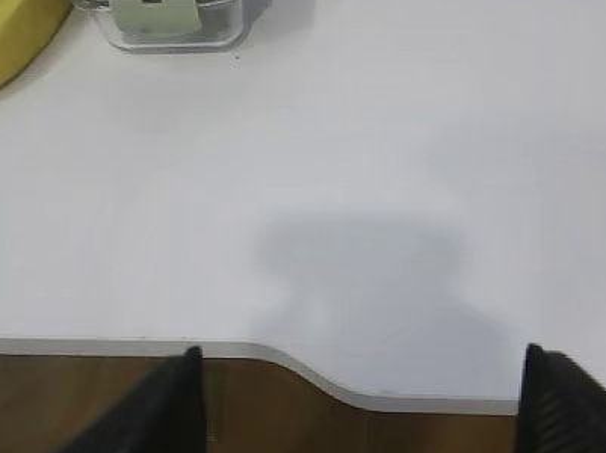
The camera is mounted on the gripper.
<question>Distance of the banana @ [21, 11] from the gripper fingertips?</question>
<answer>39.9 centimetres</answer>
